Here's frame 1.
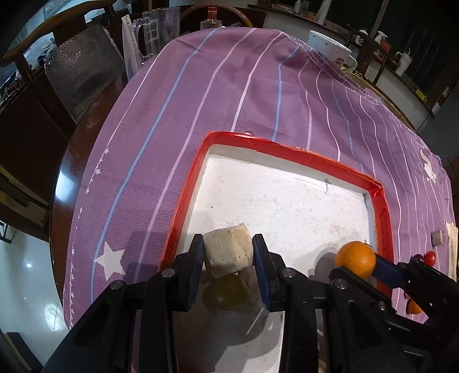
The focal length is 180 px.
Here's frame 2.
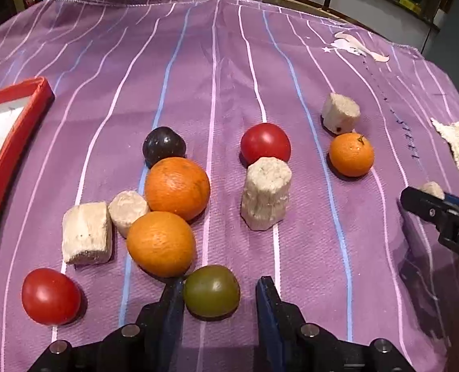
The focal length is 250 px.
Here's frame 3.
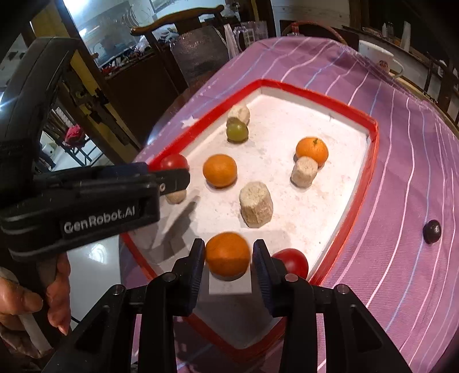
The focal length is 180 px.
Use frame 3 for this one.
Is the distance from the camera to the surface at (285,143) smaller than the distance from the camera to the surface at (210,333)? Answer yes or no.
no
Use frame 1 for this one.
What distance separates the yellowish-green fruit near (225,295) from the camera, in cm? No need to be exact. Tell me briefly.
Estimated at 10 cm.
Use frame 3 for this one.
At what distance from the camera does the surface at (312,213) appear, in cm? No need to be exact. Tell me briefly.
15 cm.
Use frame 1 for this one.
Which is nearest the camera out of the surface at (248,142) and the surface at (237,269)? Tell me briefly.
The surface at (237,269) is in front.
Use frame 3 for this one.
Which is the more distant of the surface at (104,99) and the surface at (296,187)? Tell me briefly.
The surface at (104,99) is deeper.
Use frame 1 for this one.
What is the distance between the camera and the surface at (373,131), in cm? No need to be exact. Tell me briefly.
Roughly 23 cm.
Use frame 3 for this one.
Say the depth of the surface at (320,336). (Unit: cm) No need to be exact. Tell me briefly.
That's 10 cm.
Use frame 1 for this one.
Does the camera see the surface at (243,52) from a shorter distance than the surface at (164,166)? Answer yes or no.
no
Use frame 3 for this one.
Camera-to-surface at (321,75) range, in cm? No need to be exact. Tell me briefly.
24 cm or so.
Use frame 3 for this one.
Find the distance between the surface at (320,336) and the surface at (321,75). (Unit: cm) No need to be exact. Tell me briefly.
That's roughly 39 cm.
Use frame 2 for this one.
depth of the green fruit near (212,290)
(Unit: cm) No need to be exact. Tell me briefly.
I'd estimate 10 cm.
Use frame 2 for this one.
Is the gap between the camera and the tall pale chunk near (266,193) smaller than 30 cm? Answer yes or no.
yes
